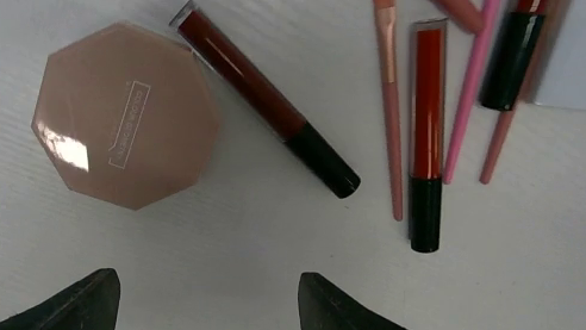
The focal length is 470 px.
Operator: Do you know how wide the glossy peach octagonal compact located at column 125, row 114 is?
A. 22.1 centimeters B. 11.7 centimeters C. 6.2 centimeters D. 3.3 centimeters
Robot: C. 6.2 centimeters
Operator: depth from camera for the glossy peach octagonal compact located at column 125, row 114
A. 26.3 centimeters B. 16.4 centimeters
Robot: B. 16.4 centimeters
